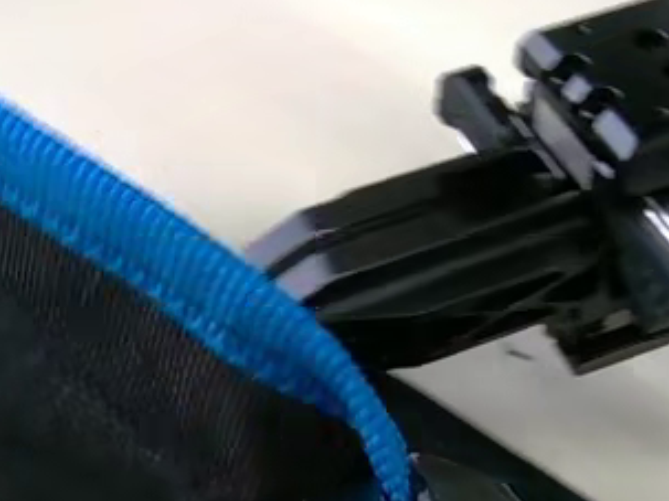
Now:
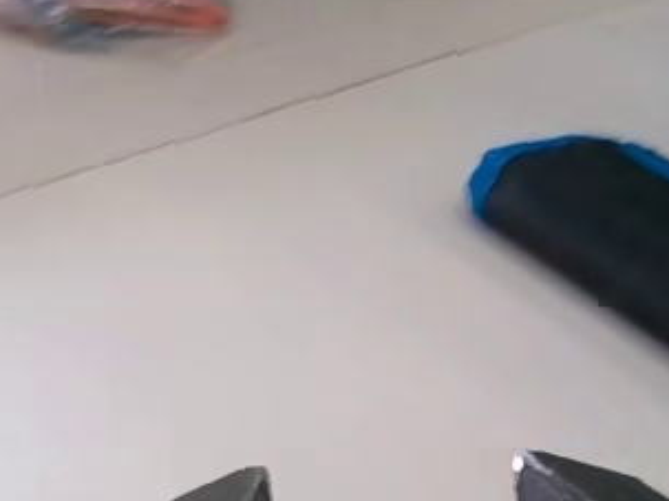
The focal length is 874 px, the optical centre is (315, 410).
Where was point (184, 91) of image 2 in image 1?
out of view
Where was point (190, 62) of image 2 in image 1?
out of view
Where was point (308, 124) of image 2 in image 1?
out of view
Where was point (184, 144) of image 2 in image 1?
out of view
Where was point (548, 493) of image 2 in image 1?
on the gripper
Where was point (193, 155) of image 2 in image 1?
out of view
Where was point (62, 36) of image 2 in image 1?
out of view
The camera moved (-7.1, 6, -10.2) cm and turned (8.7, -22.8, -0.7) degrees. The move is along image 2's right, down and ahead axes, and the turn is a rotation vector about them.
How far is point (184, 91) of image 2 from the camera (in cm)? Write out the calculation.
Match in image 1: out of view, so can't triangulate
Depth ≈ 33.2 cm
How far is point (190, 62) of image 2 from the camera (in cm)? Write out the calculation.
Match in image 1: out of view, so can't triangulate
Depth ≈ 35.5 cm
